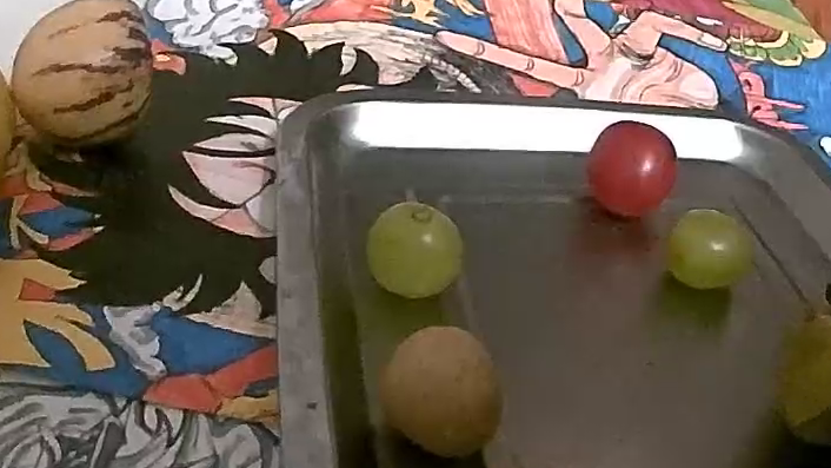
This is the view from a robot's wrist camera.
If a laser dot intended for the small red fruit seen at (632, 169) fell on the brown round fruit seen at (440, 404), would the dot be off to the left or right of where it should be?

left

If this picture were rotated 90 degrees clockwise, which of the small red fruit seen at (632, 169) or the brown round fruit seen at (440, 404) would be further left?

the brown round fruit

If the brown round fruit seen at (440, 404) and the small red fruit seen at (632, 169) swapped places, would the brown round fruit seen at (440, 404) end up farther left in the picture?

no

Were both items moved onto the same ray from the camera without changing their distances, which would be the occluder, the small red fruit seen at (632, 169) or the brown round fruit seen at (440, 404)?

the brown round fruit

